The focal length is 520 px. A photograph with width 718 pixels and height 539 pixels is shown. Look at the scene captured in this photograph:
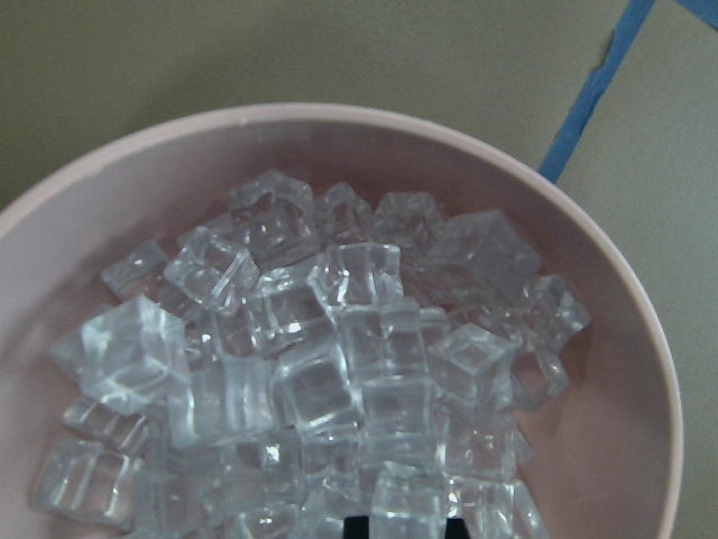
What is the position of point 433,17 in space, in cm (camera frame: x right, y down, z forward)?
(2.9, -9.8, 20.2)

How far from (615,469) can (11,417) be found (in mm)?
183

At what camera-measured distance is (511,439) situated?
0.582ft

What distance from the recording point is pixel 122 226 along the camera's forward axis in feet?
0.49

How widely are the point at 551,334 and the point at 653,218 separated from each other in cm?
11.2

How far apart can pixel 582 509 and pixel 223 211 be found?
6.04 inches

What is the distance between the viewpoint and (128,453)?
0.572ft

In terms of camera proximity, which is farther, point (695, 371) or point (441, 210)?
point (695, 371)

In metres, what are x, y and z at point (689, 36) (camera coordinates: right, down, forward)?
(0.139, -0.098, 0.218)

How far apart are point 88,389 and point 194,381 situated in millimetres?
28

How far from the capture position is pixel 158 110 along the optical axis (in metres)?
0.20

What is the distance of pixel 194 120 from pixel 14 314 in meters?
0.08

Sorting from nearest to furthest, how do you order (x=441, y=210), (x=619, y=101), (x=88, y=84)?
(x=441, y=210)
(x=88, y=84)
(x=619, y=101)

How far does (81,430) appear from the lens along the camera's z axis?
0.565 ft

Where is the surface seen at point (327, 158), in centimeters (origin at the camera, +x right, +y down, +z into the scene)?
(-0.9, -3.1, 14.6)

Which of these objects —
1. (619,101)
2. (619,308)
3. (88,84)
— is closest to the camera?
(619,308)

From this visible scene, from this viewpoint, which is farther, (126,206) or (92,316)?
(92,316)

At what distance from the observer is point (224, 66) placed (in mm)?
195

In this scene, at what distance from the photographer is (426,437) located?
6.64 inches

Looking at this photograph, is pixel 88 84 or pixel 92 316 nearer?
pixel 92 316

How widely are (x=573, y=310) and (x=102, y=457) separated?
15.8 centimetres

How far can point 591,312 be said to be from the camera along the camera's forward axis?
14.9 cm

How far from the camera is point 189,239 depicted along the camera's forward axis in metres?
0.15
